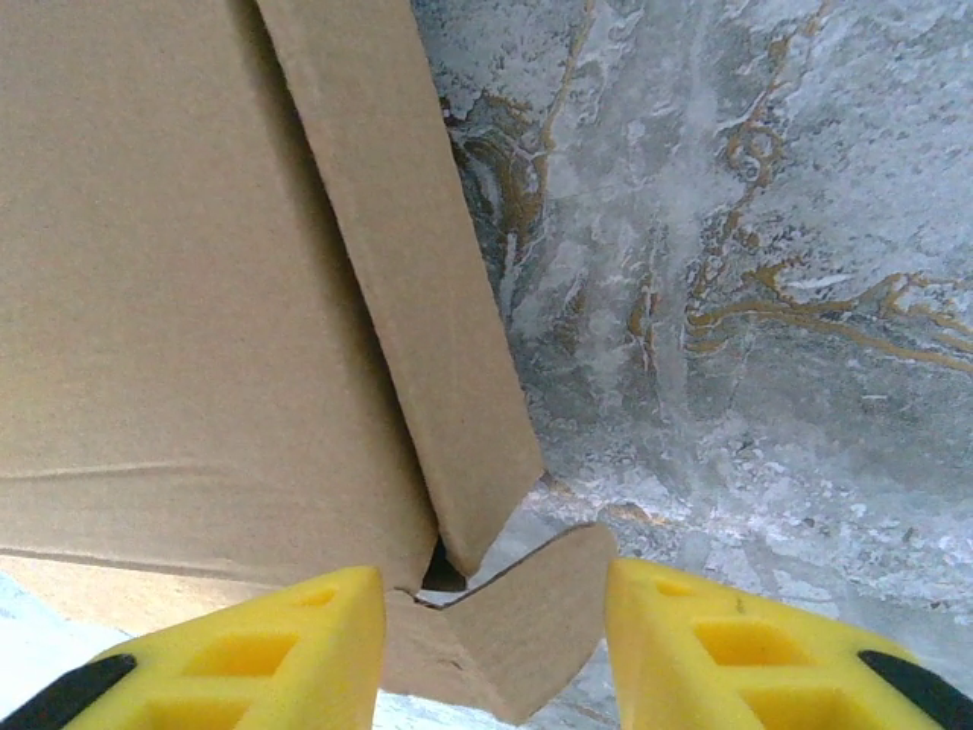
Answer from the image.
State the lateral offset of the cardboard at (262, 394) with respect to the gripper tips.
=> left 0.045 m
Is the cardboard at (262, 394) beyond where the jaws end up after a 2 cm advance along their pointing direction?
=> yes
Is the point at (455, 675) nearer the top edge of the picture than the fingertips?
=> no
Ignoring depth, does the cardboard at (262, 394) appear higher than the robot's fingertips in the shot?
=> yes
